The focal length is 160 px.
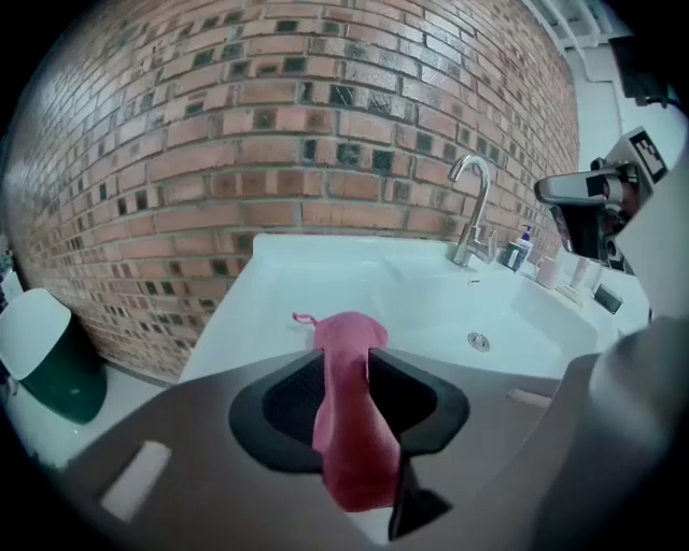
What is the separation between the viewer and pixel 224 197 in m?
0.270

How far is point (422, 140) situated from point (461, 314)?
16.56 inches

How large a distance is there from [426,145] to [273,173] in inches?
13.40

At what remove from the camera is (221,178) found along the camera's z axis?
25.0 cm

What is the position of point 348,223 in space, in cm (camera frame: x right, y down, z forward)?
(0.3, -11.2, 35.4)

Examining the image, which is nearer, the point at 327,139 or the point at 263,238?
the point at 327,139

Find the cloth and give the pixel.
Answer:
(346, 398)

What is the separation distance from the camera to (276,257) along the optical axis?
12.91 inches

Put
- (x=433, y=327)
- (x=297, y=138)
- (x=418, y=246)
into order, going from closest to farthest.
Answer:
(x=297, y=138) < (x=433, y=327) < (x=418, y=246)

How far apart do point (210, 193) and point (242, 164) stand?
0.092 m

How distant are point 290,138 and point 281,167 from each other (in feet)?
0.193

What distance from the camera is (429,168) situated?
32.1cm

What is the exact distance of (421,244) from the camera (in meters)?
0.399

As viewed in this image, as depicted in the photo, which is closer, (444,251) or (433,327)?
(433,327)

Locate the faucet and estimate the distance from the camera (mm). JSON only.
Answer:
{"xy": [466, 245], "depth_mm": 359}

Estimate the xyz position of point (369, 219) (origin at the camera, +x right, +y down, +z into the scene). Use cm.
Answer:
(5.2, -12.4, 35.8)

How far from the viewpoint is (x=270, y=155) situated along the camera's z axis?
0.835 feet

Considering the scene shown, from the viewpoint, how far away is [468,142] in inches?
11.67

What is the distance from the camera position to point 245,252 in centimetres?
33.6
